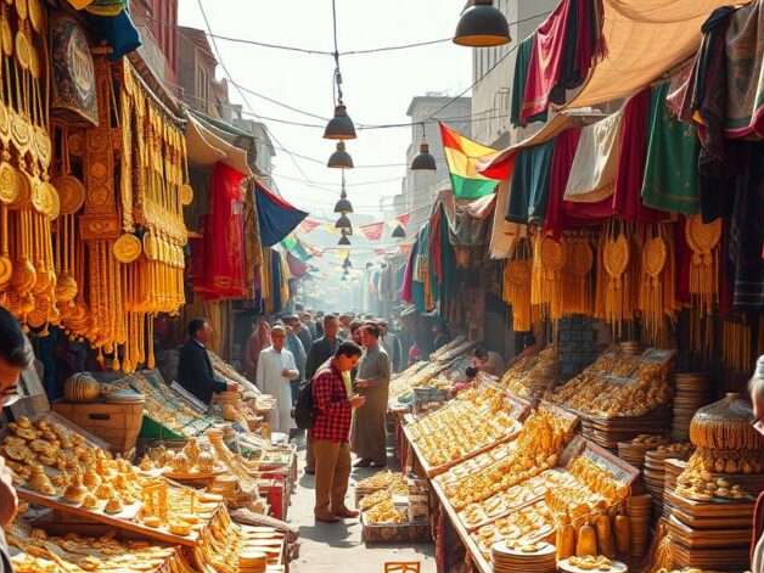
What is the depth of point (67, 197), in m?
3.461
